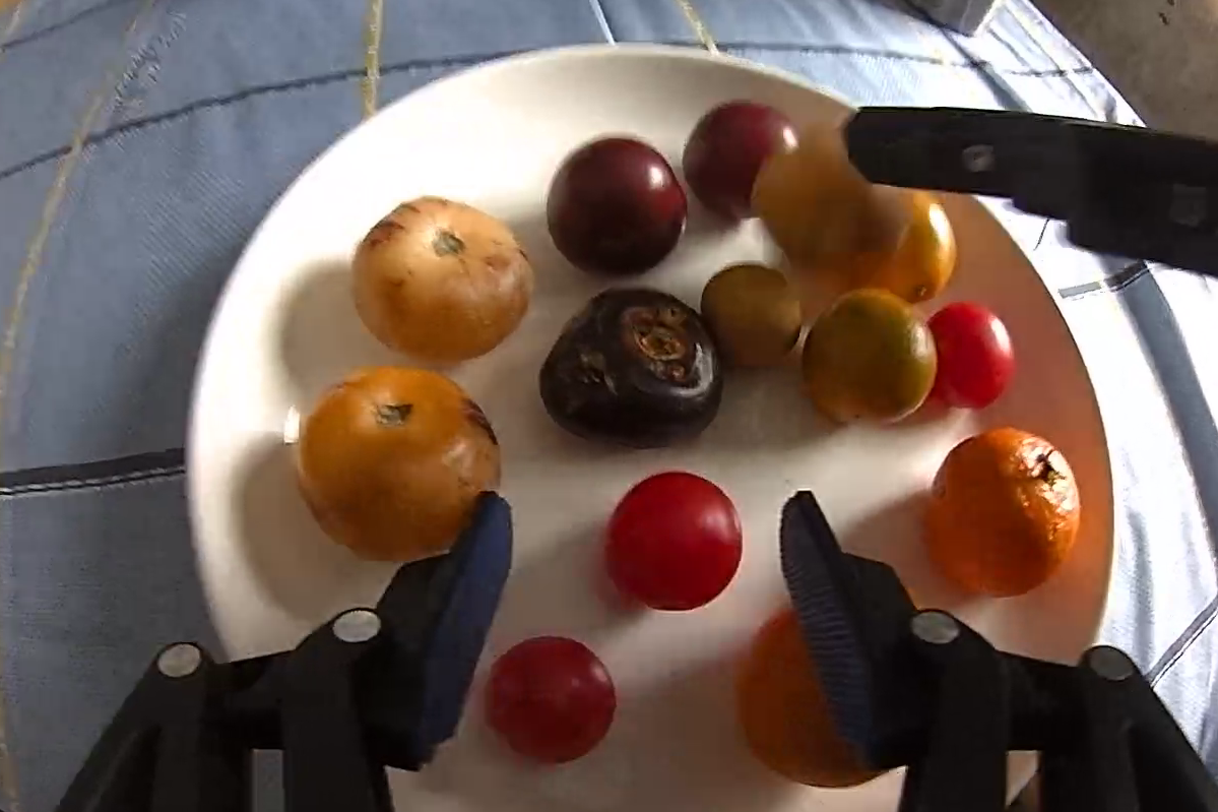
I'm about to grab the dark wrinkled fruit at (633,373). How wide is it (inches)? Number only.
1.7

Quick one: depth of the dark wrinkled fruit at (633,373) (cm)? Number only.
14.5

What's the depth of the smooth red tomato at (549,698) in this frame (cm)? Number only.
10.5

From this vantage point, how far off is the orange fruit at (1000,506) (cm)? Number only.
13.2

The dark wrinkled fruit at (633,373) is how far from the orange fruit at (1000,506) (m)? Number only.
0.096

